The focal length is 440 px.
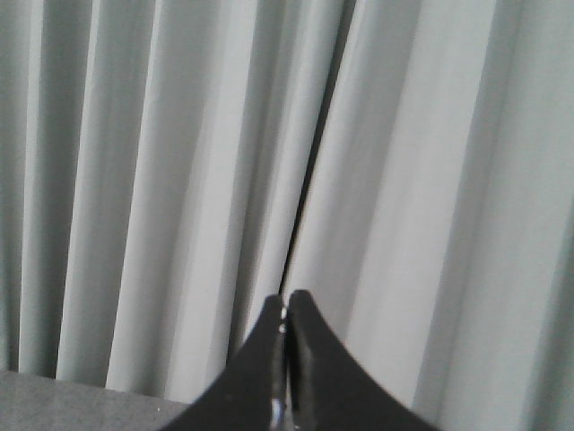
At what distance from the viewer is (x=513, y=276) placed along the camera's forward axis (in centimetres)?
66.8

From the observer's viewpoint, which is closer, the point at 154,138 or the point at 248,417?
the point at 248,417

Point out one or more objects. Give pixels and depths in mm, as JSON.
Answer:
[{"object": "curtain", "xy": [430, 180], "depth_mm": 654}, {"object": "table", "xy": [72, 399], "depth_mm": 664}]

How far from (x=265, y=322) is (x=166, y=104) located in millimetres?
619

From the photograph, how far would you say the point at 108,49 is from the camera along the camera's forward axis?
2.190ft

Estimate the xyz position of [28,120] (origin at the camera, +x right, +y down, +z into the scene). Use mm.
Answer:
(-387, -127, 673)

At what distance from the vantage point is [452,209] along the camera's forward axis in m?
0.64

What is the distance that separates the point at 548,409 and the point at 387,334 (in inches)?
11.19

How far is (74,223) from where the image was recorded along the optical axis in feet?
2.27

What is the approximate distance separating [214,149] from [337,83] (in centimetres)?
20.6

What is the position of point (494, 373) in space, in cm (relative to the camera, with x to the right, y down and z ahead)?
(32.1, 25.8, 68.0)

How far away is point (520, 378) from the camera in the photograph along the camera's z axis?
2.177ft

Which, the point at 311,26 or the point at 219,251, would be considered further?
the point at 219,251

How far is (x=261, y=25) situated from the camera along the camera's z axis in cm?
63.1

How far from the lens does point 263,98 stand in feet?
2.17

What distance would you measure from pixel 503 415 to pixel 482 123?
439 mm

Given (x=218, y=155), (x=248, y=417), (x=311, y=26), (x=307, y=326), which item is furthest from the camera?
(x=218, y=155)

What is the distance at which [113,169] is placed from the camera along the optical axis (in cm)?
70.8
